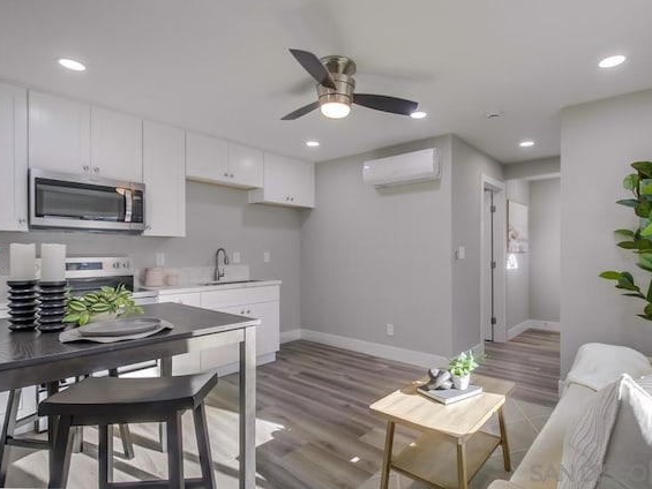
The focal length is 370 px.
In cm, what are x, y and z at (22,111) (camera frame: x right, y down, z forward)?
(-215, -95, 269)

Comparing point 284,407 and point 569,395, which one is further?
point 284,407

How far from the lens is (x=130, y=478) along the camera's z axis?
198 cm

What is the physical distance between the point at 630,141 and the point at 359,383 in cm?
289

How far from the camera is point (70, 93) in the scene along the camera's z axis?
9.19 ft

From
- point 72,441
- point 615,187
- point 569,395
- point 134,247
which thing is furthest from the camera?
point 134,247

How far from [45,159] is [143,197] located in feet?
2.34

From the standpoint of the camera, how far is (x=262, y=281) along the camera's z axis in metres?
4.05

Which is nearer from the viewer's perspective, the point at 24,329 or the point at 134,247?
the point at 24,329

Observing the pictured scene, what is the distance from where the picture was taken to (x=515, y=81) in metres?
2.48

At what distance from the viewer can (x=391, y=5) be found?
68.7 inches

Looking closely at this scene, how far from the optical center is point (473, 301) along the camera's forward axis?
4.00m

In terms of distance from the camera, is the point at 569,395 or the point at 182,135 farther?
the point at 182,135

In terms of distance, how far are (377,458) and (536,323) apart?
4.51 meters

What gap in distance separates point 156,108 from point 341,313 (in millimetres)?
2933

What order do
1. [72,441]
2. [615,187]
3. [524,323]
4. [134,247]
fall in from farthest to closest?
1. [524,323]
2. [134,247]
3. [615,187]
4. [72,441]

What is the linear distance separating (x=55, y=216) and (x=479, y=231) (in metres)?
4.00

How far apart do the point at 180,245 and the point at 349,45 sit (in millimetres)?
2689

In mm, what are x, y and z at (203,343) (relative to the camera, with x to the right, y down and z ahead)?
(-496, 402, 1519)

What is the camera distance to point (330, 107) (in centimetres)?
226

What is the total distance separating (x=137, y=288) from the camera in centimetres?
335

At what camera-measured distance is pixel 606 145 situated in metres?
2.72

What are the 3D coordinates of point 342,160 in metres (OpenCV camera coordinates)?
(0.21, -1.04, 4.59)
